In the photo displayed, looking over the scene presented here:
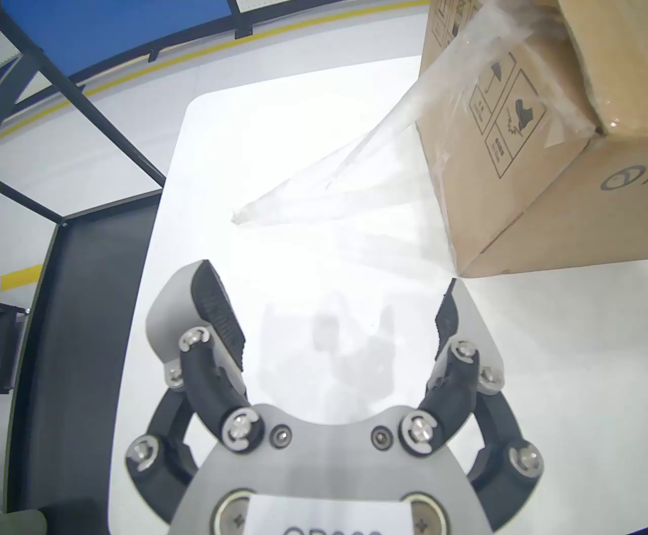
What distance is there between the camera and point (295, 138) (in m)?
0.332

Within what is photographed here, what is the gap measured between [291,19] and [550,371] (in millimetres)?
2467

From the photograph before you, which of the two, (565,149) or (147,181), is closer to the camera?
(565,149)

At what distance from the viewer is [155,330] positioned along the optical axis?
81mm

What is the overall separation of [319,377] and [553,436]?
0.625 ft

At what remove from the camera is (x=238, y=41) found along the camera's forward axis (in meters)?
1.652

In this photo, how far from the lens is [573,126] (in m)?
0.086

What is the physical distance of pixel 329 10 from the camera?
1630mm

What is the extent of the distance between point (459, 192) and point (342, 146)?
0.173 metres

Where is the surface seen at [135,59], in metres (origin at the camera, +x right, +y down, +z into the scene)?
(-1.529, -1.650, 1.744)

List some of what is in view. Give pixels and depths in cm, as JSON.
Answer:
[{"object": "box", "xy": [527, 152], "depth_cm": 11.7}]

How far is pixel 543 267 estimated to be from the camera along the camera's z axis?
0.207 metres

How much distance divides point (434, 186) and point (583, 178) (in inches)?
6.56

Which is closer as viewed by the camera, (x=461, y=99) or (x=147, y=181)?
(x=461, y=99)

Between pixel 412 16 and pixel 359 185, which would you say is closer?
pixel 359 185

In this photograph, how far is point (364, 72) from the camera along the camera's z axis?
1.197 ft

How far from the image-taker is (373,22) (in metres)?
1.509

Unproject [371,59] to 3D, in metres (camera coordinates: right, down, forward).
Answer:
(0.247, -1.227, 1.362)
